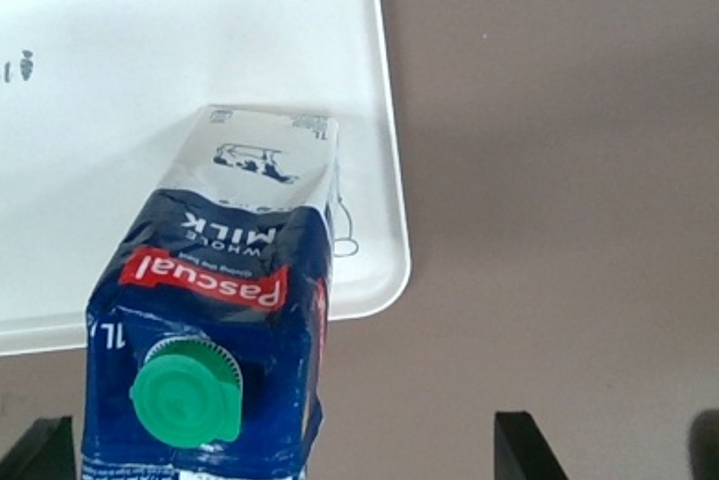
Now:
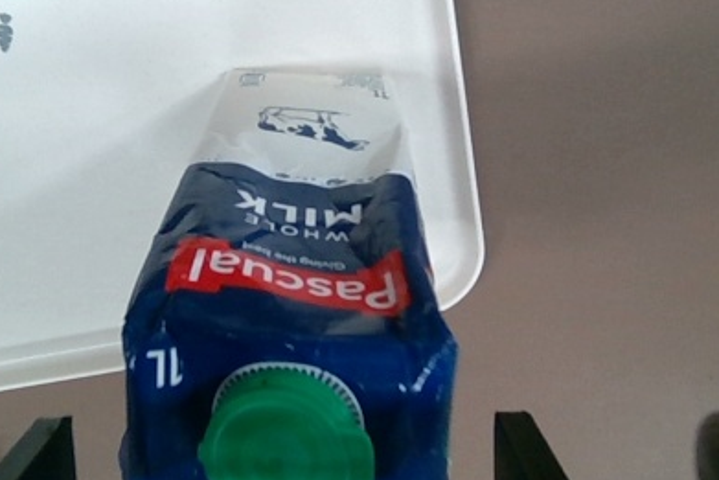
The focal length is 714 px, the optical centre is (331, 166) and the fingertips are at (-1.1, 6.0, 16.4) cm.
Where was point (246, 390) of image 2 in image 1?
[164, 354]
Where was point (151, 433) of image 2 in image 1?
[102, 379]
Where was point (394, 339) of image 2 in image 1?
[268, 327]
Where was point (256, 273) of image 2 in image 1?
[184, 275]
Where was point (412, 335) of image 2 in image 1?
[279, 325]
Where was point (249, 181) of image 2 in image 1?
[196, 205]
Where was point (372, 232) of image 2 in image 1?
[276, 251]
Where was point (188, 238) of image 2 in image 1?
[141, 247]
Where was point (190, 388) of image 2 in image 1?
[129, 351]
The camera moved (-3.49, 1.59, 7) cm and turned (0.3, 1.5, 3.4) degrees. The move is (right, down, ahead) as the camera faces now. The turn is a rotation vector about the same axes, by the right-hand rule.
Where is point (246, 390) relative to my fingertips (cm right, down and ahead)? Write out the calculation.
Match in image 1: (164, 354)
Lens distortion: small
With the camera's turn undone = (164, 354) rotated by (-0.3, -1.5, -3.4) degrees = (156, 369)
Shift in x = 156 - 246 = -90 px
Pixels from centre = 156 - 331 = -175 px
Depth = (focal length * move right - pixels from centre * move ahead) / shift = (714 * (-3.49) - (-175) * 7) / (-90) = (-2491.86 - (-1225)) / (-90) = -1266.86 / (-90) = 14.1 cm
Right of the camera = (x - centre x) * depth / focal length = (246 - 331) * 14.1 / 714 = -1.7 cm
Down from the camera = (y - centre y) * depth / focal length = (390 - 166) * 14.1 / 714 = 4.4 cm
From the fingertips = (right, down, depth) - fingertips = (-1.7, 4.4, 14.1) - (-1.1, 6.0, 16.4) = (-0.6, -1.6, -2.3) cm
Between the fingers? maybe
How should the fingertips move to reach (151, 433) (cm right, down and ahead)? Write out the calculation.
Match in image 1: (102, 379)
Lens distortion: small
With the camera's turn undone = (102, 379) rotated by (-0.3, -1.5, -3.4) degrees = (94, 399)
Shift in x = 94 - 151 = -57 px
Pixels from centre = 94 - 331 = -237 px
Depth = (focal length * move right - pixels from centre * move ahead) / shift = (714 * (-3.49) - (-237) * 7) / (-57) = (-2491.86 - (-1659)) / (-57) = -832.86 / (-57) = 14.6 cm
Right of the camera = (x - centre x) * depth / focal length = (151 - 331) * 14.6 / 714 = -3.7 cm
Down from the camera = (y - centre y) * depth / focal length = (433 - 166) * 14.6 / 714 = 5.5 cm
From the fingertips = (right, down, depth) - fingertips = (-3.7, 5.5, 14.6) - (-1.1, 6.0, 16.4) = (-2.6, -0.5, -1.8) cm
Between the fingers? maybe
